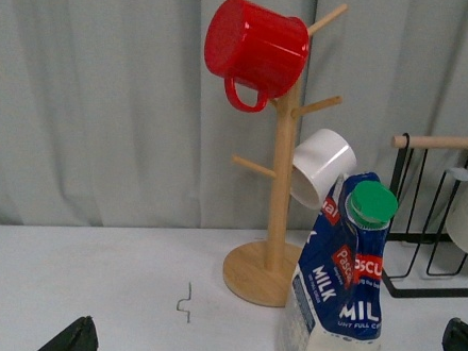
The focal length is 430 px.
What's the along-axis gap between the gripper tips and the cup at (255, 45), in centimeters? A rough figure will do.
30
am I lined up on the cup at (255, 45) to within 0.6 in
no
